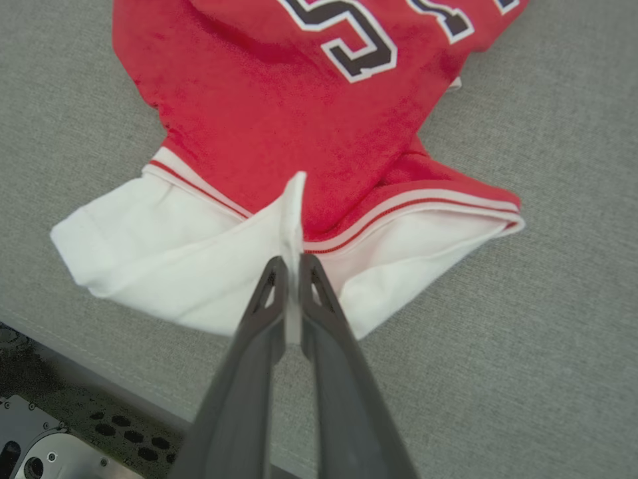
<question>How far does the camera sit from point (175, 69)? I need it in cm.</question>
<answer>14.8 centimeters</answer>
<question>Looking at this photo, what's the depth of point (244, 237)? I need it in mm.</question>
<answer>121 millimeters</answer>
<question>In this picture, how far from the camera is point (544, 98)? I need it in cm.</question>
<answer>18.6 centimeters</answer>
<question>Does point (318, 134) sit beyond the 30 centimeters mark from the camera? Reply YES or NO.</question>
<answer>NO</answer>
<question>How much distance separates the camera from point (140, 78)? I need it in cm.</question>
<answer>15.0 centimeters</answer>
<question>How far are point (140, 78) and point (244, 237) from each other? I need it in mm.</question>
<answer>102 millimeters</answer>
